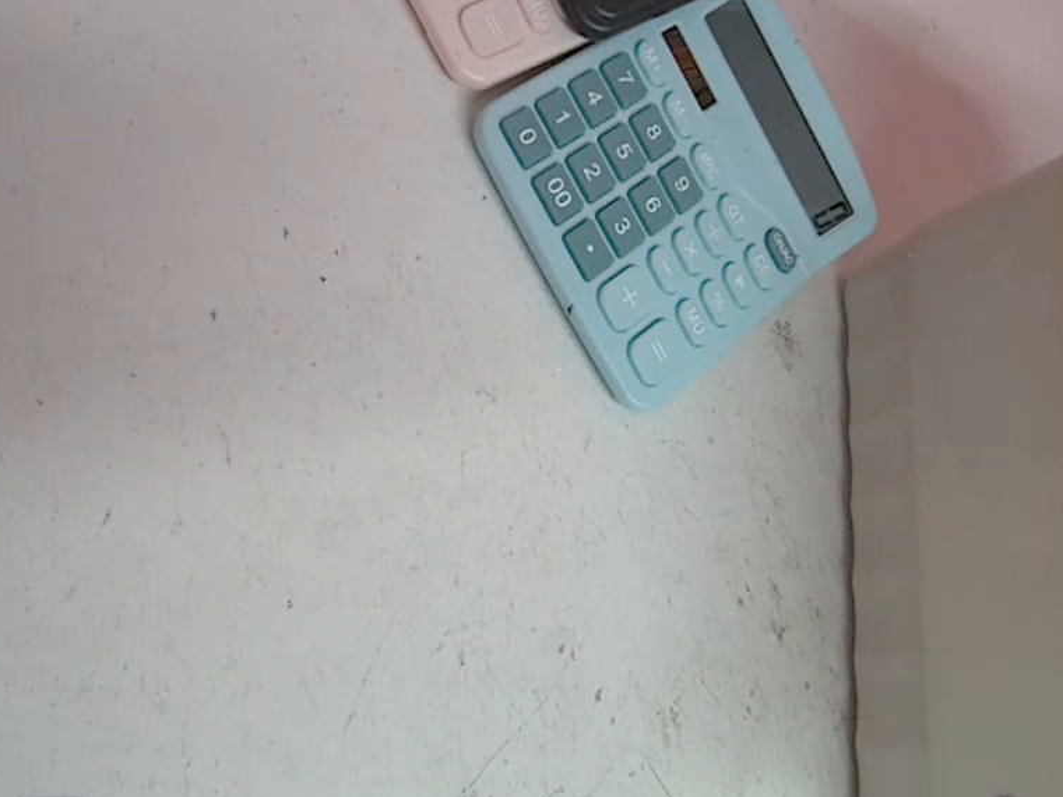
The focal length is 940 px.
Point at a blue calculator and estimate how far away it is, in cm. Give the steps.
Pixel: (671, 162)
Opposite edges: (605, 40), (759, 320)
Apparent span = √((759 - 605)² + (320 - 40)²) = 320 px
Actual span ≈ 11.6 cm
Depth = focal length × actual span / apparent span = 940 × 11.6 / 320 = 34.1 cm
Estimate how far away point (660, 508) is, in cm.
34.4
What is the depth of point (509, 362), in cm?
32.1
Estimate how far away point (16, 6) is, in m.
0.255
